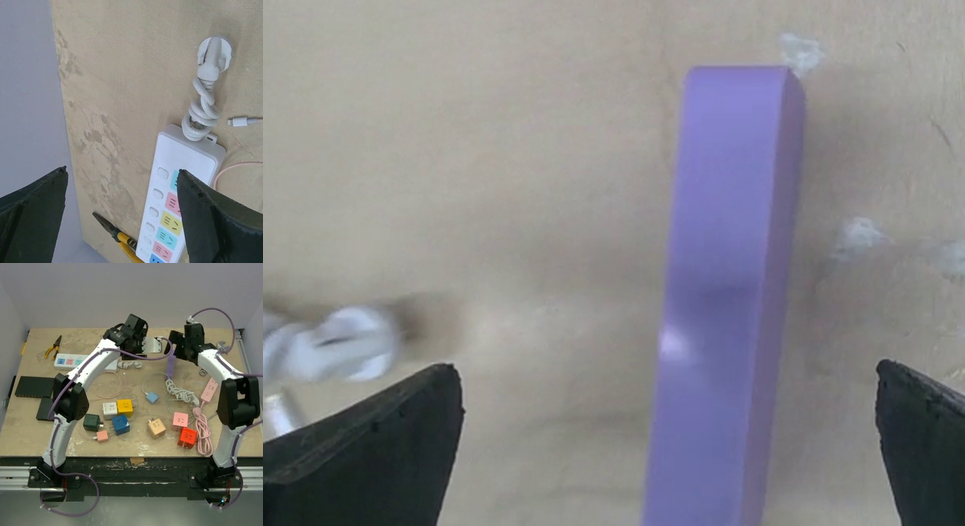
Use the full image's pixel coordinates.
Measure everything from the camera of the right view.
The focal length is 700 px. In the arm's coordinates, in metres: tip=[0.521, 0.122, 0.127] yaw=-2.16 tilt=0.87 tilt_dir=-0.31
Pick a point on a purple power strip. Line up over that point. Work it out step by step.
Purple power strip: at (723, 317)
Where the gripper would land: (733, 353)
Error right in the image ≈ -0.003 m
Error up in the image ≈ 0.011 m
Image right, in the arm's axes = (cos(yaw), sin(yaw)) = (cos(-2.16), sin(-2.16)) = (-0.556, -0.831)
Image up, in the arm's axes = (-sin(yaw), cos(yaw)) = (0.831, -0.556)
Move = error right * image right + error up * image up = -0.003 * (-0.556, -0.831) + 0.011 * (0.831, -0.556) = (0.011, -0.004) m
Goal = tip + move = (0.521, 0.122) + (0.011, -0.004) = (0.532, 0.118) m
Distance to move = sqrt(0.011^2 + (-0.004)^2) = 0.012 m
Lined up to begin with (within 0.02 m)? 0.012 < 0.02, so yes
